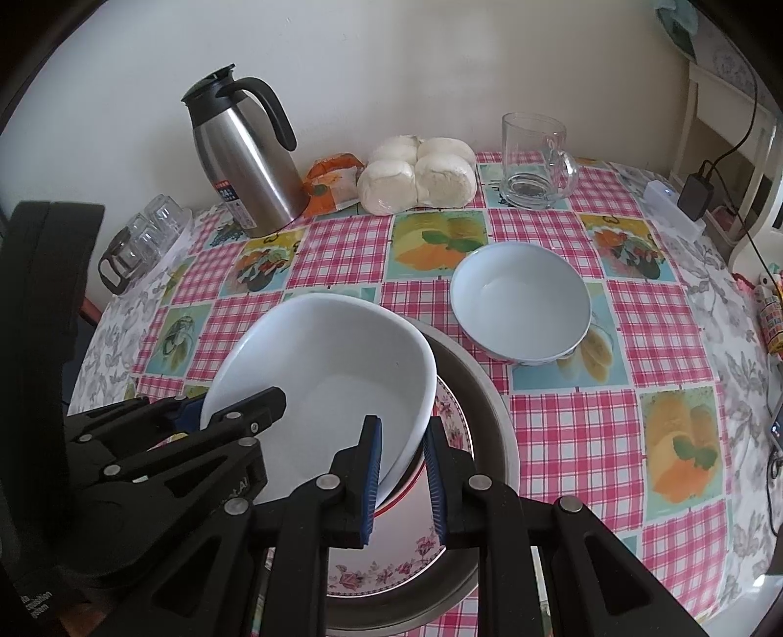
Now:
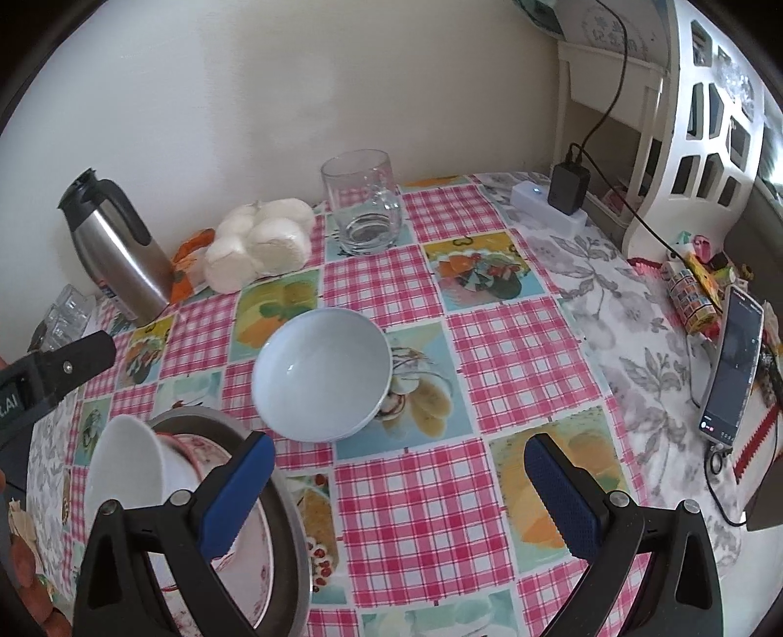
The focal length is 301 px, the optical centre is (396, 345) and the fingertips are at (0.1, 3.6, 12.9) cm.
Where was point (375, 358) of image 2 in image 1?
[570, 296]
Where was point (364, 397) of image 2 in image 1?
[560, 329]
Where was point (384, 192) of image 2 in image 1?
[567, 156]
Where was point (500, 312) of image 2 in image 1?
[646, 288]
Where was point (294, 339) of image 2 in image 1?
[489, 263]
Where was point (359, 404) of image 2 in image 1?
[555, 335]
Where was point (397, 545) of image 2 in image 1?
[560, 480]
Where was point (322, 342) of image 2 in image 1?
[518, 271]
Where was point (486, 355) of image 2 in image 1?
[637, 320]
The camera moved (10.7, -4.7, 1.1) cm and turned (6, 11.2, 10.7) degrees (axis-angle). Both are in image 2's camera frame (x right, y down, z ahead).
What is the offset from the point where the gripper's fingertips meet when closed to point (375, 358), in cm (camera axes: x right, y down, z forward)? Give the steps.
In image 1: (570, 296)
Lens distortion: too large to triangulate
Depth by eye ≈ 23.3 cm
Right of the camera = (x - centre x) × depth / focal length = (375 - 396) × 23.3 / 301 = -1.6 cm
Down from the camera = (y - centre y) × depth / focal length = (358 - 345) × 23.3 / 301 = 1.0 cm
Offset = (right, down, depth) - fingertips = (-1.6, 1.0, 23.3) - (0.1, 3.6, 12.9) = (-1.7, -2.6, 10.4) cm
Between the fingers? no
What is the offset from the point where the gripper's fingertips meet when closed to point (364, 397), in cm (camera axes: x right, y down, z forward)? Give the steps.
In image 1: (560, 329)
Lens distortion: too large to triangulate
Depth by eye ≈ 22.4 cm
Right of the camera = (x - centre x) × depth / focal length = (364 - 396) × 22.4 / 301 = -2.4 cm
Down from the camera = (y - centre y) × depth / focal length = (397 - 345) × 22.4 / 301 = 3.9 cm
Offset = (right, down, depth) - fingertips = (-2.4, 3.9, 22.4) - (0.1, 3.6, 12.9) = (-2.5, 0.3, 9.5) cm
Between the fingers? no
